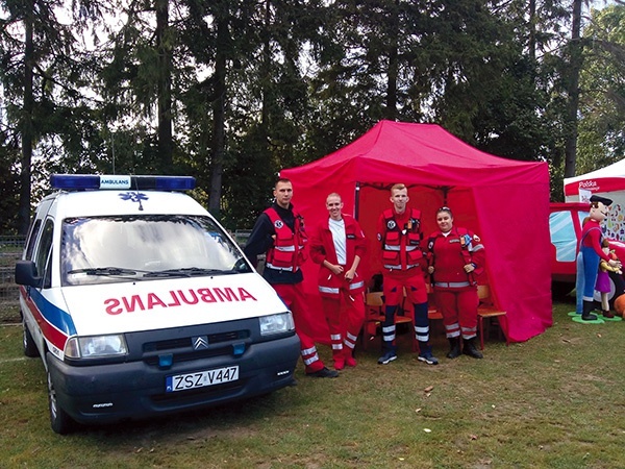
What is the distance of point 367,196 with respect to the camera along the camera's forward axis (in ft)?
28.8

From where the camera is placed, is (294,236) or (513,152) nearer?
(294,236)

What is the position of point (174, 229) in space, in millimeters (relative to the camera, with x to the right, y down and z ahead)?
(-1276, -43, 4859)

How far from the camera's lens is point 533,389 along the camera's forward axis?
507cm

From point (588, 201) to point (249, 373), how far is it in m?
10.4

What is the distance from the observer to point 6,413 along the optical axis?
460 centimetres

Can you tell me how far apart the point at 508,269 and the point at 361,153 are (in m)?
2.42

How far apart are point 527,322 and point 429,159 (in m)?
2.59

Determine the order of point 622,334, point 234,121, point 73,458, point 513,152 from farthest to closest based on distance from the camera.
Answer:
point 513,152, point 234,121, point 622,334, point 73,458

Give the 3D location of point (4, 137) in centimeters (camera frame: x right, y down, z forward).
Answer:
(-925, -293, 1579)

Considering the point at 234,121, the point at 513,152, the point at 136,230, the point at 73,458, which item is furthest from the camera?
the point at 513,152

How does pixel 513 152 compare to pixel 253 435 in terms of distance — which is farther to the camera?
pixel 513 152

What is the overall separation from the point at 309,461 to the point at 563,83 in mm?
21141

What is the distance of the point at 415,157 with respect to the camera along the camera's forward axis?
662 centimetres

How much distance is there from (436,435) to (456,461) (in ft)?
1.31

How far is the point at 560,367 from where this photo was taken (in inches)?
226

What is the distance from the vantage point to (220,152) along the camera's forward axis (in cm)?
1612

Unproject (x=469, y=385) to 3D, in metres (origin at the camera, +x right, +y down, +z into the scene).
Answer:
(1.55, 1.49, 5.20)

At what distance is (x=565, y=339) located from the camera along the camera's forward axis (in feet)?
22.8

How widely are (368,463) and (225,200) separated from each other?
52.0 ft

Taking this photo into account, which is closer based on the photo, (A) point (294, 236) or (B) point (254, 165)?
(A) point (294, 236)

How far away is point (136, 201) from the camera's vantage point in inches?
197

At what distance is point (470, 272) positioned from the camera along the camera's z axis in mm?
5879
